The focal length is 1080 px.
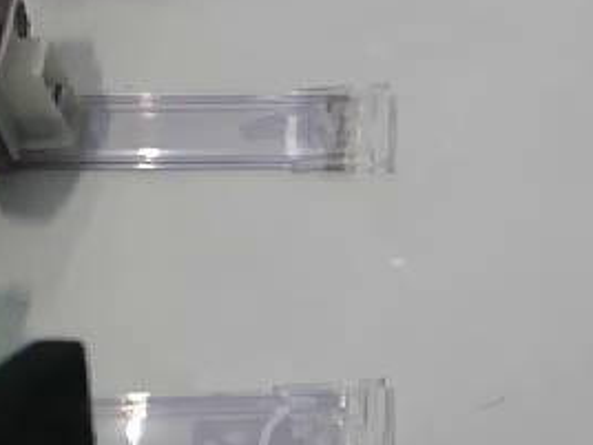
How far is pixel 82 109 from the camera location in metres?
0.403

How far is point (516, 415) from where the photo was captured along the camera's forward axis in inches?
13.12

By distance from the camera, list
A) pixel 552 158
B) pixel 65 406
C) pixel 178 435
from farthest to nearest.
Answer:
pixel 552 158, pixel 178 435, pixel 65 406

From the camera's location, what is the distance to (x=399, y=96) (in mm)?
409

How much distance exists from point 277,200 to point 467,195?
68 millimetres

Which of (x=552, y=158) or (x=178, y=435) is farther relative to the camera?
(x=552, y=158)

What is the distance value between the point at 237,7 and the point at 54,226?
121 mm

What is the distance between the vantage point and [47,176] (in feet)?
1.291

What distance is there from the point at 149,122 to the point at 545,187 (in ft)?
0.485

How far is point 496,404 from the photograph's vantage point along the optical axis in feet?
1.101

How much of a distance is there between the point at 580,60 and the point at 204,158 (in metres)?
0.151

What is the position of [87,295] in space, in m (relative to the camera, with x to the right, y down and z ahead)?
(-0.068, 0.024, 0.367)

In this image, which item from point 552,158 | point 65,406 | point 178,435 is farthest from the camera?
point 552,158

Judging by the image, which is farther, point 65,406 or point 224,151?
point 224,151

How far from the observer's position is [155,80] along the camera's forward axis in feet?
1.378

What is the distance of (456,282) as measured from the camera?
36.0 cm

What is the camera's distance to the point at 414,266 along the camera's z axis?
365 millimetres

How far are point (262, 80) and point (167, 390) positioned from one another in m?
0.132

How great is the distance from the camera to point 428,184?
1.259ft

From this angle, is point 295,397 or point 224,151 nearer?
point 295,397

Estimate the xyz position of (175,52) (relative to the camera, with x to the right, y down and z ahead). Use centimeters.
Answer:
(-4.7, -6.7, 42.8)

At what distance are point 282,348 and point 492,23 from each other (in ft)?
0.543

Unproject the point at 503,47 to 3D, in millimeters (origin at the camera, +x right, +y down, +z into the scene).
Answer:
(82, -69, 419)
